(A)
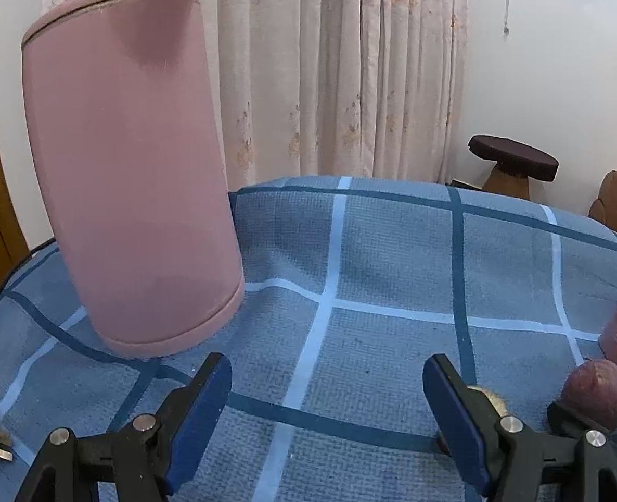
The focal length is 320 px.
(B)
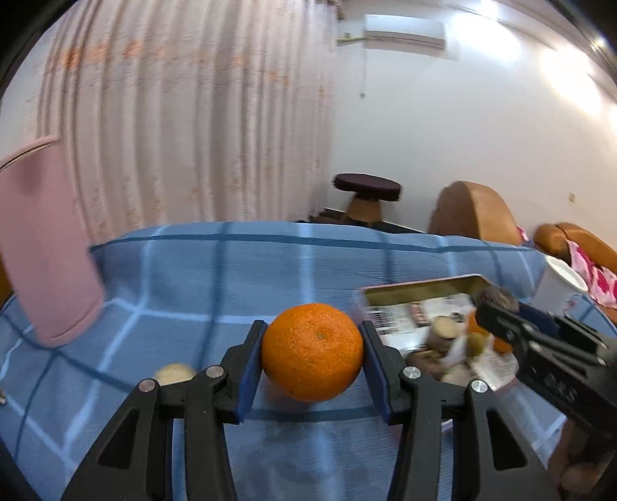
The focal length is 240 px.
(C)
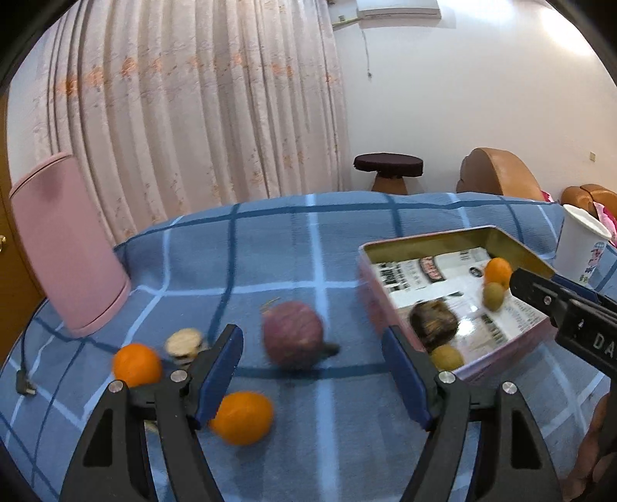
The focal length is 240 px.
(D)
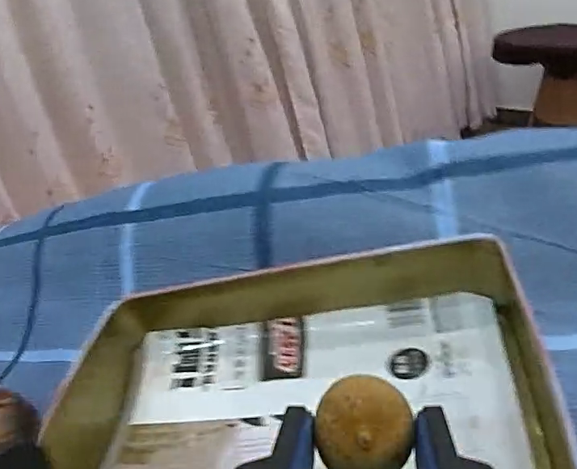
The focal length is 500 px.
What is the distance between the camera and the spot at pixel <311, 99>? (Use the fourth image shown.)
150.2 centimetres

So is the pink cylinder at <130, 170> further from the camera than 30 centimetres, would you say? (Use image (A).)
No

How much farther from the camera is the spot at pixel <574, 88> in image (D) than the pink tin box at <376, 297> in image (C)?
142.9 centimetres

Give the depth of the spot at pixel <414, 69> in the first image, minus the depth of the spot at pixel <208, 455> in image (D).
131.4 centimetres

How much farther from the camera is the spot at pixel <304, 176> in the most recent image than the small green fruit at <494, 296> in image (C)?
12.5 centimetres

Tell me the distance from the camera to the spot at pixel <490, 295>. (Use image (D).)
22.3 centimetres

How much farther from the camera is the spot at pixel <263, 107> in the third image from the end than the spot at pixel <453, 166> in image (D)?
96.1 centimetres

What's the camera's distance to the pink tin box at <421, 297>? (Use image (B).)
26.3 centimetres

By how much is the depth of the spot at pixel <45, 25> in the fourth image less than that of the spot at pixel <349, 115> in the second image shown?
108.3 centimetres

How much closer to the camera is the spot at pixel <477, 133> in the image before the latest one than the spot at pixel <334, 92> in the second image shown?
34.8 centimetres

